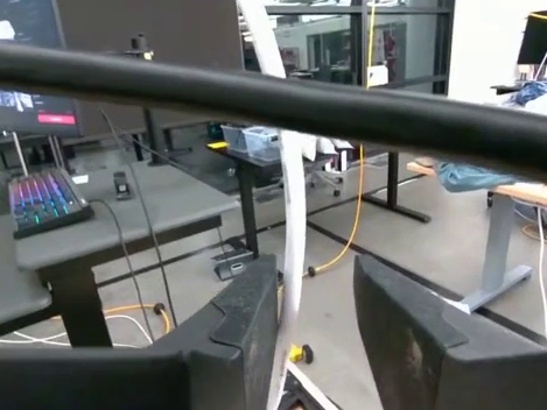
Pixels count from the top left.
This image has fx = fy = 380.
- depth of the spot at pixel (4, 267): 83.0 centimeters
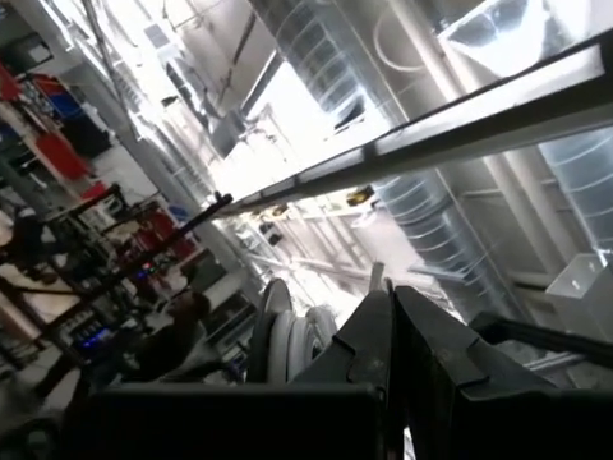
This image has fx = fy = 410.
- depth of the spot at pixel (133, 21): 476.6 centimeters
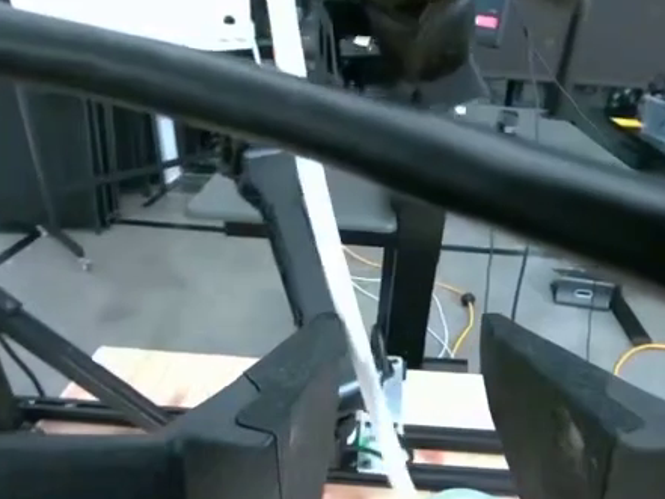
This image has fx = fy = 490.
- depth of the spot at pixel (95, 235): 265.9 centimeters
